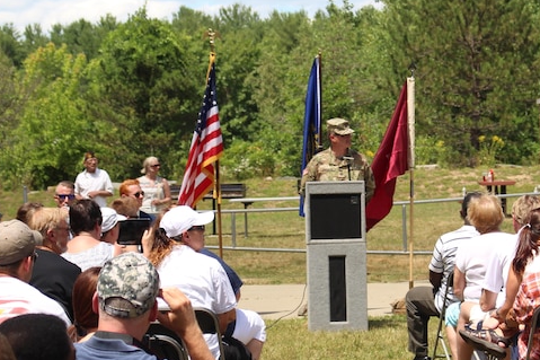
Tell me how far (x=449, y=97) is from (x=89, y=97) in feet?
60.7

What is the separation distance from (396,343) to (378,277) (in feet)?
20.3

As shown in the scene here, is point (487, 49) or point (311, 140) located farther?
point (487, 49)

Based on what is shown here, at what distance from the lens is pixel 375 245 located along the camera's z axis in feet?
72.1

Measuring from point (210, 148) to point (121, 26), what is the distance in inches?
1523

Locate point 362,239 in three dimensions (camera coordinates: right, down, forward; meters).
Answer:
(1.02, 0.66, 11.74)

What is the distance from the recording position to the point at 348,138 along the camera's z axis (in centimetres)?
1185

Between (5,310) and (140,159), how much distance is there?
141ft

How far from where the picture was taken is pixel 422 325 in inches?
375

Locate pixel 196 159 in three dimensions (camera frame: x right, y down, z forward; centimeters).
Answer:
(-80, -22, 1180)

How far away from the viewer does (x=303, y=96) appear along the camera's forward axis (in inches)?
1758

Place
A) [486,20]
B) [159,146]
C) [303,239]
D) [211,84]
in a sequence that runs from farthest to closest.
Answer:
[159,146] > [486,20] > [303,239] > [211,84]

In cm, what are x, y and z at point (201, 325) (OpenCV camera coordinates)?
(-41, 87, 644)

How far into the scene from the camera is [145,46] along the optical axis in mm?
47480

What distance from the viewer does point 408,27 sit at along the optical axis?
132ft

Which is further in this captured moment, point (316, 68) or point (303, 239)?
point (303, 239)

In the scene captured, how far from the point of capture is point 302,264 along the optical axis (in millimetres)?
19325

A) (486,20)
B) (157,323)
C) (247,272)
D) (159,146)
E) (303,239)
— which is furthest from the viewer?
(159,146)

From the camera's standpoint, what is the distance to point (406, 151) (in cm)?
1240

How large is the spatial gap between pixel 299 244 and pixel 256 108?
48.0m

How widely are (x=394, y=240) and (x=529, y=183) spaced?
807 cm

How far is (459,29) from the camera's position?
38.1 metres

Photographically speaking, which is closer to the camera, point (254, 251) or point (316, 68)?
point (316, 68)
